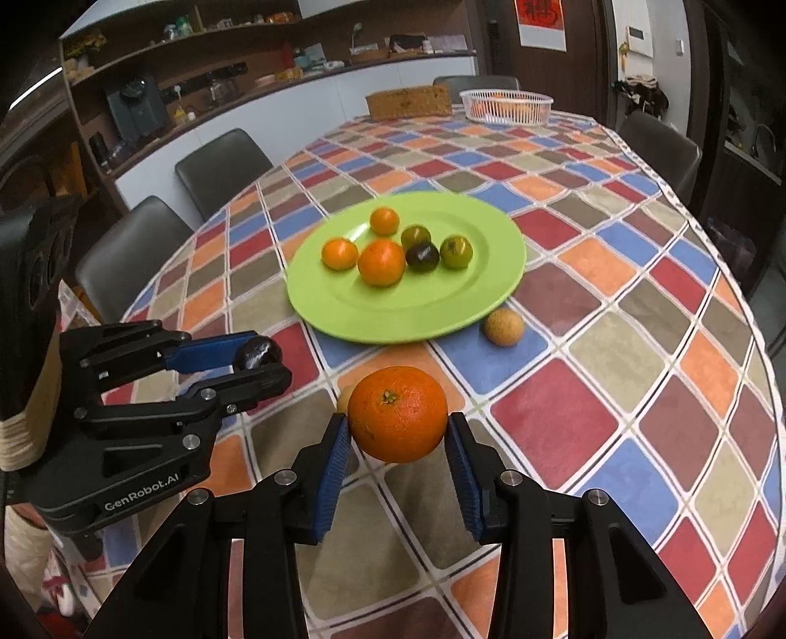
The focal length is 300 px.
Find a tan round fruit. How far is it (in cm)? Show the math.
Pixel: (503, 327)
Endpoints: (488, 316), (520, 339)
Span in pixels = √((520 − 488)² + (339 − 316)²) = 39 px
Real span ≈ 2.7 cm
Depth = focal length × real span ÷ span in pixels = 300 × 2.7 ÷ 39 = 20.8 cm
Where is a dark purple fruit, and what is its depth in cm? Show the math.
Pixel: (421, 256)
Endpoints: (408, 265), (438, 250)
Span in pixels = √((438 − 408)² + (265 − 250)²) = 34 px
Real span ≈ 2.9 cm
Depth = focal length × real span ÷ span in pixels = 300 × 2.9 ÷ 34 = 25.6 cm
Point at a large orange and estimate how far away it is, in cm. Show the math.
Pixel: (397, 411)
Endpoints: (348, 414), (447, 414)
Span in pixels = 447 − 348 = 99 px
Real span ≈ 4.0 cm
Depth = focal length × real span ÷ span in pixels = 300 × 4.0 ÷ 99 = 12.1 cm
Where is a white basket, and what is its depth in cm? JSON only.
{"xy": [484, 105], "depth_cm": 59.5}
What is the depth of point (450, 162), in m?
0.437
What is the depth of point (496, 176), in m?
0.382
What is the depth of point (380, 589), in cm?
12.2
